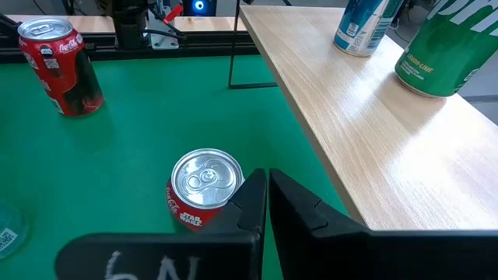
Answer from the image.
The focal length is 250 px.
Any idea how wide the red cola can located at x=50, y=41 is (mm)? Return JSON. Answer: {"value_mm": 65}
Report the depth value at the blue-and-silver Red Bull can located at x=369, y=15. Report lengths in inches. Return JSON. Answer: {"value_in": 10.6}
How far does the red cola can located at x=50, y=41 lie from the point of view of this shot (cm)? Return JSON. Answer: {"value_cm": 29.0}
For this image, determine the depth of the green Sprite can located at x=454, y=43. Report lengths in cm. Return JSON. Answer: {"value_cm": 21.8}
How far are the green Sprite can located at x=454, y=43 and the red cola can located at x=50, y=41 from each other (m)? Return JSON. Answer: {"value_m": 0.415}
